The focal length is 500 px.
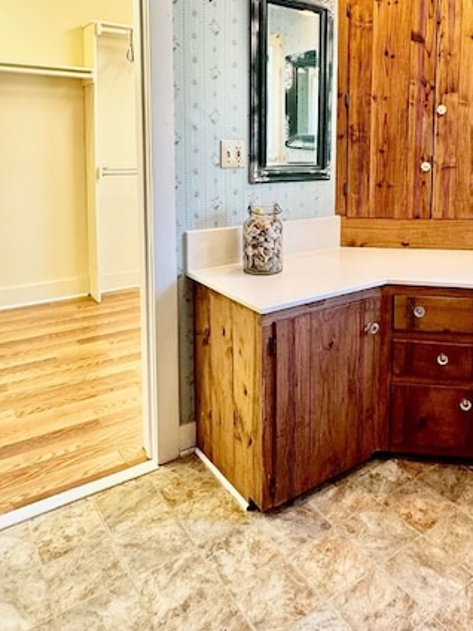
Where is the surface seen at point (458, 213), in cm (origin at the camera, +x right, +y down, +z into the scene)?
(108, -50, 227)

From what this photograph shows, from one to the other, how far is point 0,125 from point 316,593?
3680 millimetres

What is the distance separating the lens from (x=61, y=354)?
11.3ft

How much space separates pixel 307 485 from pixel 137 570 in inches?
24.0

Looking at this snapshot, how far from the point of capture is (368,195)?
2.36 m

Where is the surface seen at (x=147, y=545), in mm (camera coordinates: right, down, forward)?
(-266, 711, 1946)

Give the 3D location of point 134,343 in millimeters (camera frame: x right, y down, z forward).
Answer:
(-645, 122, 3591)

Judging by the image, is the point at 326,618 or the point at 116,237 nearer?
the point at 326,618

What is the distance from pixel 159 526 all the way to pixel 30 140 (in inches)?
124

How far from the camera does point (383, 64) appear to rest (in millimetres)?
2139

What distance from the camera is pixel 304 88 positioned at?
217 centimetres

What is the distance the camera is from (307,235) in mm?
2377

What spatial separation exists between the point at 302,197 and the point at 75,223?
260cm

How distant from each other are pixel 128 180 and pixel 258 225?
255cm

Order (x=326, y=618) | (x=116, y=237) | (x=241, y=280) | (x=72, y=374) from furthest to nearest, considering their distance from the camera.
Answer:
(x=116, y=237)
(x=72, y=374)
(x=241, y=280)
(x=326, y=618)

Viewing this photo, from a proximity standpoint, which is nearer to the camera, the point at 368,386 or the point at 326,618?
the point at 326,618

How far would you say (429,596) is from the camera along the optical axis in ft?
5.36

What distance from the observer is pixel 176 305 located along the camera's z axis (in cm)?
218

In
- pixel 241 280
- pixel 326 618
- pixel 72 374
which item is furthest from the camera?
pixel 72 374

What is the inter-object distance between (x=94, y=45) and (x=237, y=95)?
228 cm

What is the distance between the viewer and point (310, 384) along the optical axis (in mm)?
1888

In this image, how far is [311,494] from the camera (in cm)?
209

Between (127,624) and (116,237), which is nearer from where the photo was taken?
(127,624)
